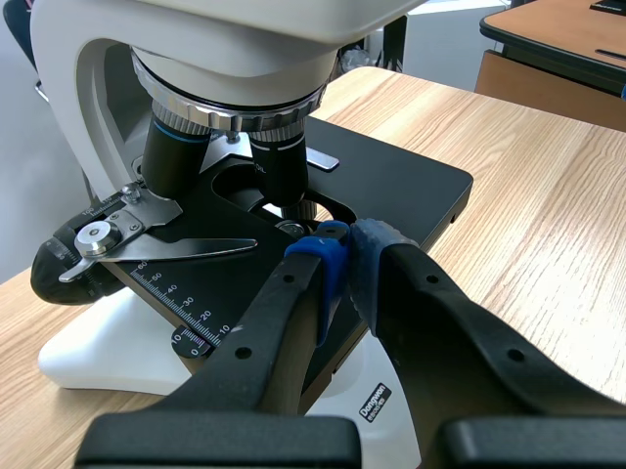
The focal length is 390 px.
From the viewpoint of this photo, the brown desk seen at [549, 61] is 30.8 inches away.
